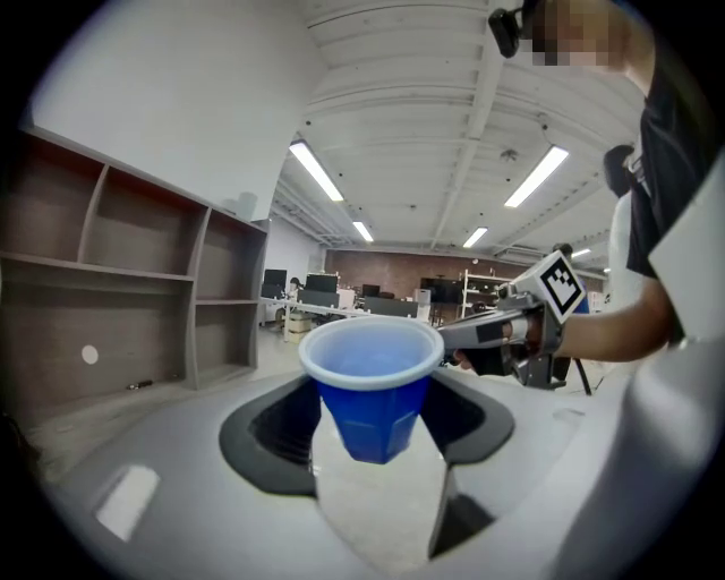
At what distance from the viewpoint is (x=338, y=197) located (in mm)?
2379

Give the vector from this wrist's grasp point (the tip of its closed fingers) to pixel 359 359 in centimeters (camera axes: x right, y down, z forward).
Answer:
(-1.2, -0.2, 1.0)

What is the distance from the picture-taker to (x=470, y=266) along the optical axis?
14.458 feet

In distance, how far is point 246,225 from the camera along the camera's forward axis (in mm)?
527

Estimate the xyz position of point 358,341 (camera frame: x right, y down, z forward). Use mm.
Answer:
(-5, 37, 119)

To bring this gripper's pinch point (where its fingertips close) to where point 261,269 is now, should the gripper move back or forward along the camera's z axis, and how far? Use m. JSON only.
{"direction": "forward", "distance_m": 0.496}

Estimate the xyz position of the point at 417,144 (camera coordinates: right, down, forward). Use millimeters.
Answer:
(628, -1757, 1660)

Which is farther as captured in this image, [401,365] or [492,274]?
[492,274]

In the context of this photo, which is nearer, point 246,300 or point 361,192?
point 246,300

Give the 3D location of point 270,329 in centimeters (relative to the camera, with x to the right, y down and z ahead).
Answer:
(-221.5, 92.5, 363.9)

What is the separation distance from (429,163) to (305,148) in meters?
1.61

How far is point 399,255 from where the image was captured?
4.90m

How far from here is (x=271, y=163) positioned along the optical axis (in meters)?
0.68

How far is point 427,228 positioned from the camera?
4.03 meters

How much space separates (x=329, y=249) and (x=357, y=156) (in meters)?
3.51

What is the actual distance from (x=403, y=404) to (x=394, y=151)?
8.410 feet

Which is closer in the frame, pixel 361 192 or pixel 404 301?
pixel 404 301

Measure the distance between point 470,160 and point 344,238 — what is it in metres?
3.78

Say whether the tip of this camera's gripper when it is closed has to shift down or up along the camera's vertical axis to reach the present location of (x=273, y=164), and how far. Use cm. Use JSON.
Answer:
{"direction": "up", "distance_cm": 68.9}

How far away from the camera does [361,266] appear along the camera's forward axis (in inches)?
199.90

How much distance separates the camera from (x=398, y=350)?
0.11m

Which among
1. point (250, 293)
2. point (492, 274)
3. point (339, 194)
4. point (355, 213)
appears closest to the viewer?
point (250, 293)

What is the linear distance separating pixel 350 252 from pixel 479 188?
3751 mm

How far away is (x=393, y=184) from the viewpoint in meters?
2.54

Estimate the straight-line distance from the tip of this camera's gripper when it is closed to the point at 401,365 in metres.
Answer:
0.02

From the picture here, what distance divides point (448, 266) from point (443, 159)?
3249 mm

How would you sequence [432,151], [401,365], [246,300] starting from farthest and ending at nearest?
[432,151], [246,300], [401,365]
